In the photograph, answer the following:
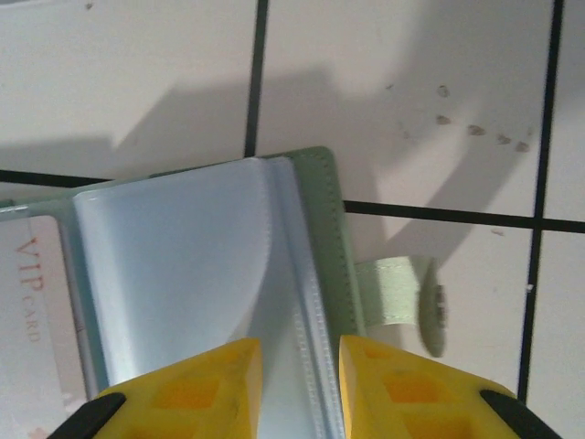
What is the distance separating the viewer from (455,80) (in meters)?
0.120

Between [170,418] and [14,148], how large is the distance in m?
0.105

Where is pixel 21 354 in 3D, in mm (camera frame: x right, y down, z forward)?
(-80, 39, 106)

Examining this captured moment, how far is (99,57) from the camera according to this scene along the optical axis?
11.5cm

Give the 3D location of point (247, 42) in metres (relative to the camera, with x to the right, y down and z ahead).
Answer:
(-0.015, -0.059, 0.117)

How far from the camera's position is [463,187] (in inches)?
4.76

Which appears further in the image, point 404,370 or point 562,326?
point 562,326

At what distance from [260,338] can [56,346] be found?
0.061m

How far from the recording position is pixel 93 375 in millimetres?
107

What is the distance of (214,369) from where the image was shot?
7.3cm

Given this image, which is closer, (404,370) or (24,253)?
(404,370)

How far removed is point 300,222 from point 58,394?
0.089 m

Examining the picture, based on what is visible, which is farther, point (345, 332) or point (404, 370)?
point (345, 332)

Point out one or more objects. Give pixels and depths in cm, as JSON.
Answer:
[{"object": "VIP card", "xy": [35, 302], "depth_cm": 10.6}]

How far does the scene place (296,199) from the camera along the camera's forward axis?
0.112 m

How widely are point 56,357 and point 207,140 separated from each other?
80 mm

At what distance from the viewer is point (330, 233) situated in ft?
0.386

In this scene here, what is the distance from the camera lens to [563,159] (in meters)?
0.122
